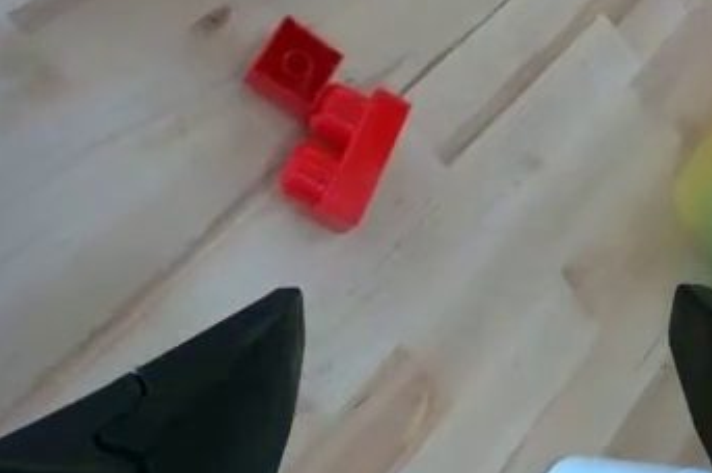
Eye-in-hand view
From the image, the width of the small red block at (295, 65) is estimated at 3 cm.
